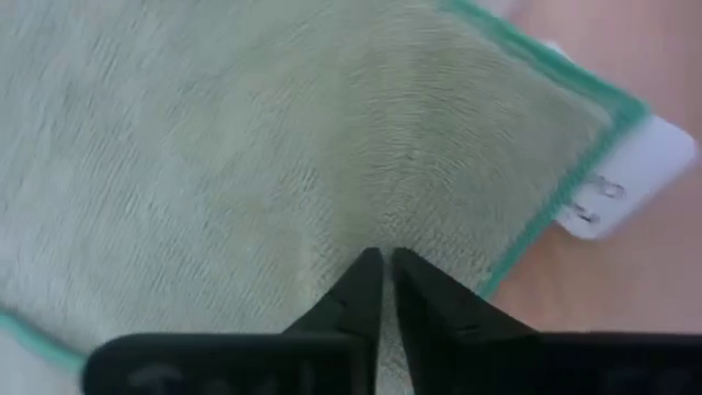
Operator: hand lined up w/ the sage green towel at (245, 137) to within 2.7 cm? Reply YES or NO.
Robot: NO
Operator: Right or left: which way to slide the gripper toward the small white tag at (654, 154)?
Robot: right
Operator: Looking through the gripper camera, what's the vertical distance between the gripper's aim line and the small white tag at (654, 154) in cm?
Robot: up by 3.3 cm
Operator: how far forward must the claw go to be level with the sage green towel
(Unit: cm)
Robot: 1.5 cm
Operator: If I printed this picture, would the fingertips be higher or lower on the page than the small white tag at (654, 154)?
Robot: lower
